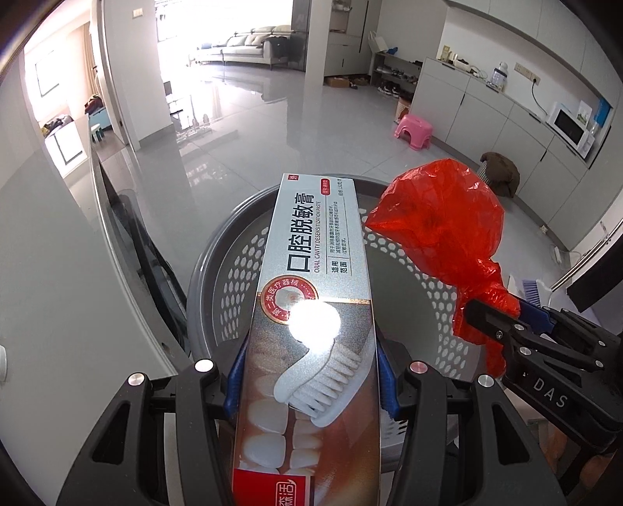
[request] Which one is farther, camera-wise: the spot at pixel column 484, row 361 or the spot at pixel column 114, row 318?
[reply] the spot at pixel column 484, row 361
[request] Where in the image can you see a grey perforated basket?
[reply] column 218, row 249
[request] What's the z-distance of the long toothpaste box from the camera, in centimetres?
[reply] 10.9 centimeters
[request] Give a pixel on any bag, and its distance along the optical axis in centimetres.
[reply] column 440, row 218, 13.8 centimeters
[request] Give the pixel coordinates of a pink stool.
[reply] column 415, row 130
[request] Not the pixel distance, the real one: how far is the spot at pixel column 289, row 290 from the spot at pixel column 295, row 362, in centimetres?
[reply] 3.2 centimeters
